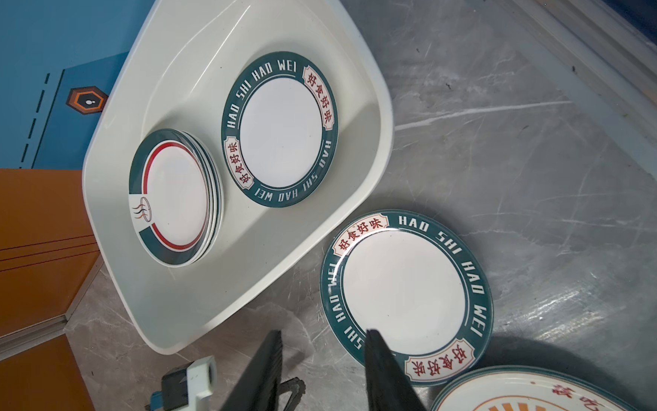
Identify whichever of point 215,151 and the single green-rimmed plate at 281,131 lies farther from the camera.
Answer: Point 215,151.
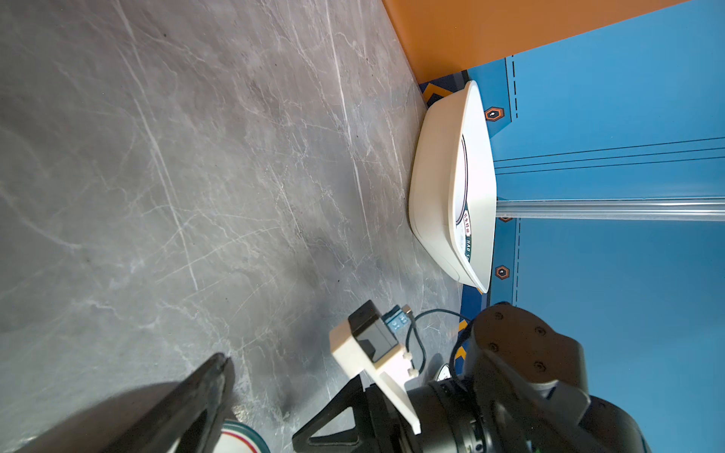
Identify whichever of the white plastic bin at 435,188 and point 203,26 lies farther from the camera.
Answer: The white plastic bin at 435,188.
